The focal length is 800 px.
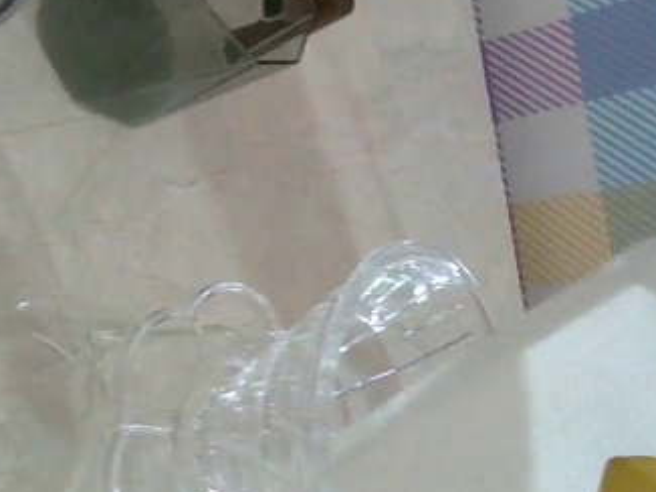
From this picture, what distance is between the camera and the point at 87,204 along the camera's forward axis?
357mm

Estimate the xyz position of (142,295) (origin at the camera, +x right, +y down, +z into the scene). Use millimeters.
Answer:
(-90, 24, 378)

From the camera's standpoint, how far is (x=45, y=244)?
13.15 inches

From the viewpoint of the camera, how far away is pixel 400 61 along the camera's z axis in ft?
2.111

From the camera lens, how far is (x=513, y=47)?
837 millimetres

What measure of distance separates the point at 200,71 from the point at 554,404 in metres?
0.207

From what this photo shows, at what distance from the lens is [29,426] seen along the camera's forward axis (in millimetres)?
317

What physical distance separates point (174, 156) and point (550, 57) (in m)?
0.529

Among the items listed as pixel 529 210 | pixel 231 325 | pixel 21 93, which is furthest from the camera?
pixel 529 210

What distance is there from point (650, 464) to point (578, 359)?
0.312 feet

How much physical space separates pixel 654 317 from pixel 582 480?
1.61 inches

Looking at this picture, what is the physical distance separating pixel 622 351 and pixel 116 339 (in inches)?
9.48

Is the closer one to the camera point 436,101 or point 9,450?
point 9,450

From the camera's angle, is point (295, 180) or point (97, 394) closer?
point (97, 394)

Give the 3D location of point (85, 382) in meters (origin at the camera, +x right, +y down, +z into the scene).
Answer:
(-0.107, 0.060, 0.344)

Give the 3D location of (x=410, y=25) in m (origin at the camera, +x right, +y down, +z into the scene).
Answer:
(0.069, -0.188, 0.672)

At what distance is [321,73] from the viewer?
541 millimetres

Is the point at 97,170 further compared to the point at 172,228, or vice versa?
the point at 172,228

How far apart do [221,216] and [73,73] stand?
122 millimetres

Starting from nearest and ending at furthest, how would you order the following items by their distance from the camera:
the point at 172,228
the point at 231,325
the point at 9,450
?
the point at 9,450, the point at 172,228, the point at 231,325

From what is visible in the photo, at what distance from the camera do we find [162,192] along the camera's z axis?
1.305 ft

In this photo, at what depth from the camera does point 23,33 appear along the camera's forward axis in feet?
1.102

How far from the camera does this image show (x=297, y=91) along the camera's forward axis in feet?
1.685
